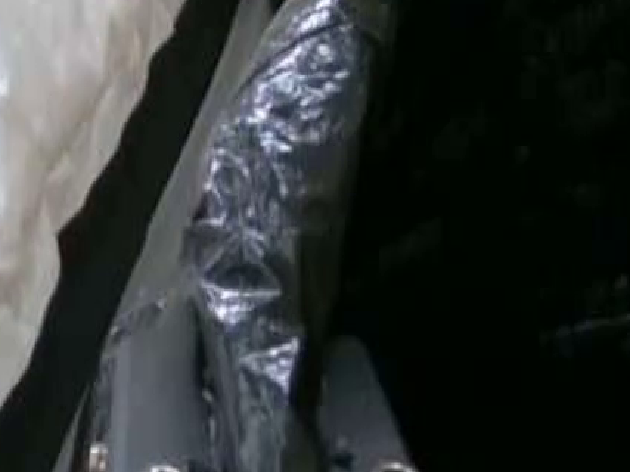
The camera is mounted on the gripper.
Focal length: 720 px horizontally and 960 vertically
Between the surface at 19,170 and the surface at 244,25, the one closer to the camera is the surface at 19,170.
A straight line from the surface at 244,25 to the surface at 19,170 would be 0.862 m long.
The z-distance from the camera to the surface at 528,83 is 0.182 m.
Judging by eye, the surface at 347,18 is 0.133 m from the camera.
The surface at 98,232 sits 0.689 m from the camera.
